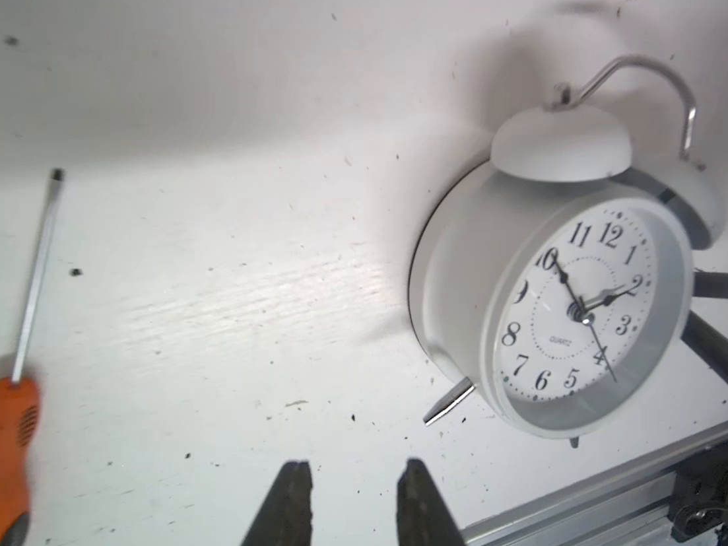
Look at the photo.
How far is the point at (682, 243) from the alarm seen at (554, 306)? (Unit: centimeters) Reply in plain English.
~5.5 cm
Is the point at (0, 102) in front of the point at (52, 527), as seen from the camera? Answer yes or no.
yes
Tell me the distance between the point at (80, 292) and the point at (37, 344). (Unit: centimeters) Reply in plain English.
Just about 2.4 cm.
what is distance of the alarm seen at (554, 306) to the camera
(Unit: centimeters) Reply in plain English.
Estimated at 20.2 cm.
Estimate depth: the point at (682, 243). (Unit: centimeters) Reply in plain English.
Estimated at 18.3 cm.
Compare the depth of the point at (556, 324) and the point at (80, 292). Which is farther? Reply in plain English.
The point at (556, 324) is further away.
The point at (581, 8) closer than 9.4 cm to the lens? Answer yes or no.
no
